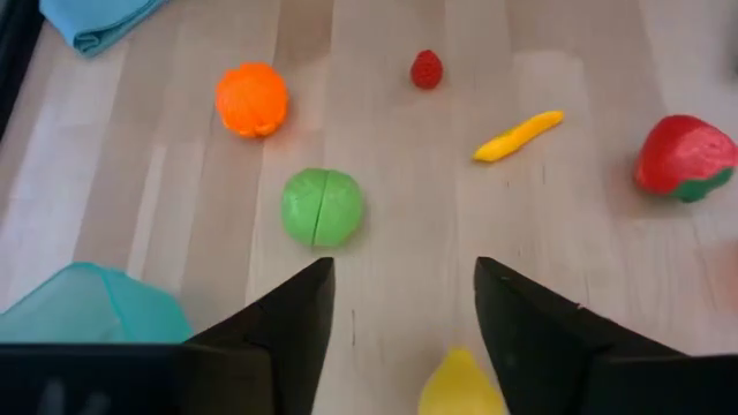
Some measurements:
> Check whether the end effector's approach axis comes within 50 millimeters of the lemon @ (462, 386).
no
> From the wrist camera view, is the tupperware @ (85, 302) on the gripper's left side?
yes
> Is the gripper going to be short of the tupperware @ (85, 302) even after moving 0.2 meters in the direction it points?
no
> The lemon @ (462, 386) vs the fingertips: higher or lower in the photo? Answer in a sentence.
The lemon @ (462, 386) is lower in the photo.
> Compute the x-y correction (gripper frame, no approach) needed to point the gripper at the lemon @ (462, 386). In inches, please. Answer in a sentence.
The alignment correction needed for the lemon @ (462, 386) in the gripper's own frame is 1.3 inches to the right and 3.4 inches down.
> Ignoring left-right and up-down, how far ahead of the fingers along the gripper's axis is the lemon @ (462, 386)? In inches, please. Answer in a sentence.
Along the tool axis, the lemon @ (462, 386) sits beyond the tool tip by 1.7 inches.
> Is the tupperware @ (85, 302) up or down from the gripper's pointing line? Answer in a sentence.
In the gripper frame, the vertical direction toward the tupperware @ (85, 302) is down.
